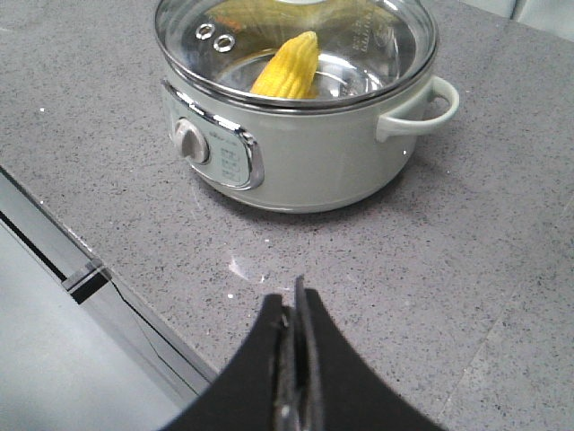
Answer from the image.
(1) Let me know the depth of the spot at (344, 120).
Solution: 32.0 cm
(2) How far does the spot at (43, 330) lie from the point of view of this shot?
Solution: 109.1 cm
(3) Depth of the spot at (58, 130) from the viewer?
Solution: 49.9 cm
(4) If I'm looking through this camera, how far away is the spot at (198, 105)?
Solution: 34.4 cm
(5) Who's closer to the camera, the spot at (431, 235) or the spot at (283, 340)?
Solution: the spot at (283, 340)
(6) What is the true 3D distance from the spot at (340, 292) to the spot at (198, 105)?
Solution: 19.1 cm
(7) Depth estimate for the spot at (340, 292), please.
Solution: 37.3 cm
